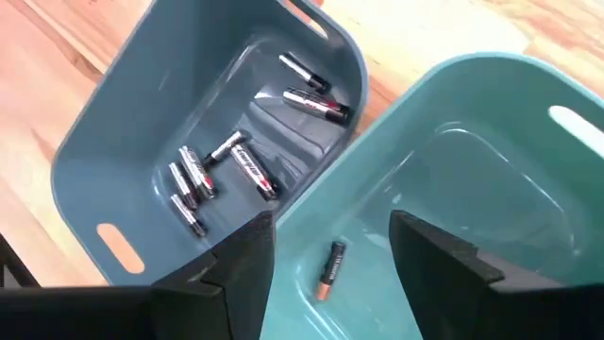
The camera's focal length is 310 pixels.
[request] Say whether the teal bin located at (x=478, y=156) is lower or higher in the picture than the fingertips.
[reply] higher
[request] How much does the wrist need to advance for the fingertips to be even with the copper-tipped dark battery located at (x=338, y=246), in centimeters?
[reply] 9.5 cm
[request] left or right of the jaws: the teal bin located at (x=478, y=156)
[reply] right
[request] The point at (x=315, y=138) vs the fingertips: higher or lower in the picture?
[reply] higher
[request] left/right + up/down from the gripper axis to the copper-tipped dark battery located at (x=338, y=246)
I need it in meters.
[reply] 0.012 m right; 0.076 m down
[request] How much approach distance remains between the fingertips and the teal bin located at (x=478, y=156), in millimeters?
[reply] 97 mm
